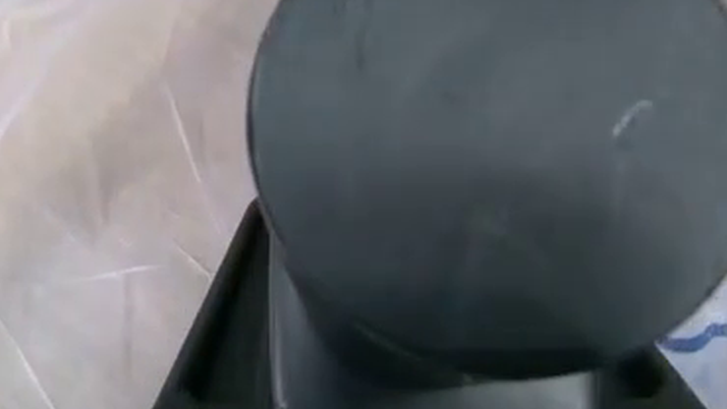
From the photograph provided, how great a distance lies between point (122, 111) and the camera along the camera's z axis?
0.175 m

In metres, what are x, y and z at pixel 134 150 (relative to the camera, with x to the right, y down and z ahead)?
(-0.062, -0.015, 0.171)

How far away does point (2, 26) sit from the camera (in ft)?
0.604

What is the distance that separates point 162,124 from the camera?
174 millimetres

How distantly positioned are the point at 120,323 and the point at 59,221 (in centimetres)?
3.2

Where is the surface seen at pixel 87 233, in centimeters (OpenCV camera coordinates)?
(-7.1, 0.7, 16.3)

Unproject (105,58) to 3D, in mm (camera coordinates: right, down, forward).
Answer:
(-73, -41, 181)

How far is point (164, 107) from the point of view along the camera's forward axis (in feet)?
0.576

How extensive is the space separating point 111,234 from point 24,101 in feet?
0.163

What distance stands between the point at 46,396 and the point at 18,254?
3.7 centimetres

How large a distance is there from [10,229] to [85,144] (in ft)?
0.097

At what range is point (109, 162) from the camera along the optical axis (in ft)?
0.558

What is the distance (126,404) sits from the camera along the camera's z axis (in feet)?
0.494

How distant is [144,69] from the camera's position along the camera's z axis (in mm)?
179

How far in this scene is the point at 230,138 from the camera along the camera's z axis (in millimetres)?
173

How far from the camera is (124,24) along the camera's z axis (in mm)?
185
